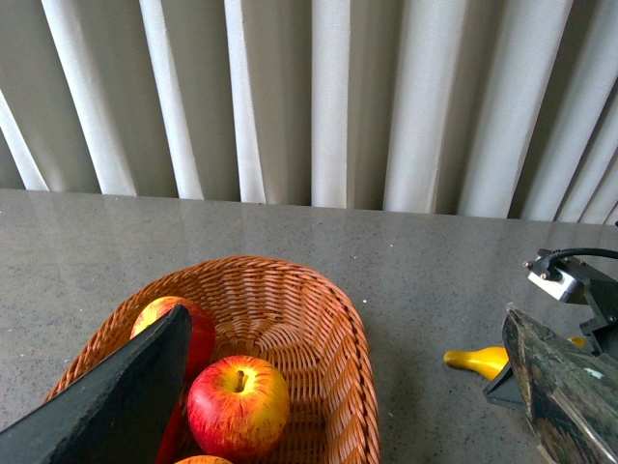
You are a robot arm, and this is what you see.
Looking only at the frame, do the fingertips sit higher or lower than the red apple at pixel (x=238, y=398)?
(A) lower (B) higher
(B) higher

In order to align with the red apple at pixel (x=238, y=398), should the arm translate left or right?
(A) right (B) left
(B) left

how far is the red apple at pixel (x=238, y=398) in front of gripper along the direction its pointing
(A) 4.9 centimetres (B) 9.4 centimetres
(B) 9.4 centimetres

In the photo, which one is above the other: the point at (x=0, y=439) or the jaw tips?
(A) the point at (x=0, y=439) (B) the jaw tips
(B) the jaw tips

